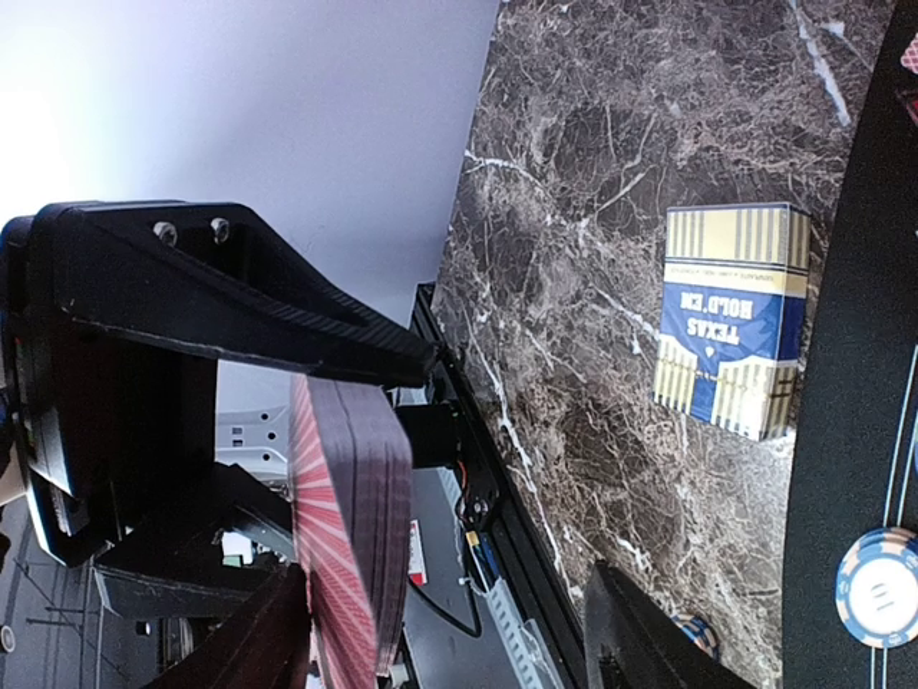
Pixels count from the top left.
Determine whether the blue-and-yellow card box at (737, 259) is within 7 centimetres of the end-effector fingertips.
No.

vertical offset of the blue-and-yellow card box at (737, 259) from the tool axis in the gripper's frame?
4.6 centimetres up.

